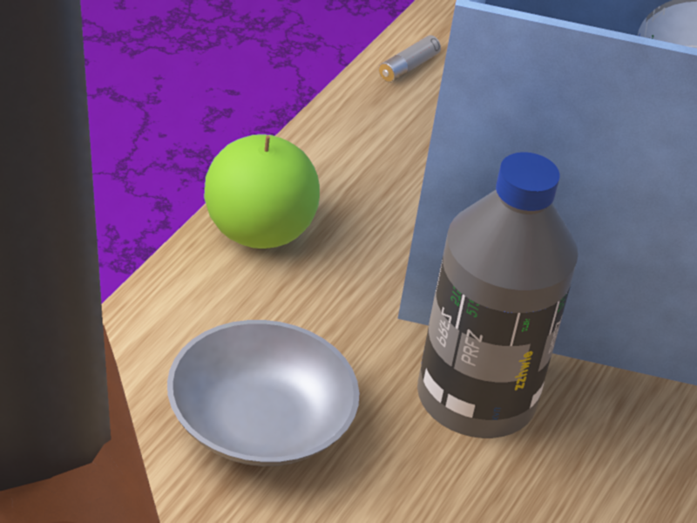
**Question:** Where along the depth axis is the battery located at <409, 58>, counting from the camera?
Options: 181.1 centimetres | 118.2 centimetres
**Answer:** 118.2 centimetres

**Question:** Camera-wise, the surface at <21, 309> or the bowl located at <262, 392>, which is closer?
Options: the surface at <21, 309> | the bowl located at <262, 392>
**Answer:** the surface at <21, 309>

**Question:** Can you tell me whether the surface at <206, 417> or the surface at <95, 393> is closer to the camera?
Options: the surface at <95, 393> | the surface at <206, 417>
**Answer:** the surface at <95, 393>

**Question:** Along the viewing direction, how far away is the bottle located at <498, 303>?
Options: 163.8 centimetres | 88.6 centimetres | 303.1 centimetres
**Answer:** 88.6 centimetres

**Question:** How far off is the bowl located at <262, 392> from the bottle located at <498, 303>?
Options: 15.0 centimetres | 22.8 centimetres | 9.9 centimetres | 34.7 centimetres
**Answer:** 15.0 centimetres

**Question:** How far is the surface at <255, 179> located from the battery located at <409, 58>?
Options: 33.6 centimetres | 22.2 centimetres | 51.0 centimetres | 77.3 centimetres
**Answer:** 22.2 centimetres

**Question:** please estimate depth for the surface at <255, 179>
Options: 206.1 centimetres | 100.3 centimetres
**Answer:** 100.3 centimetres

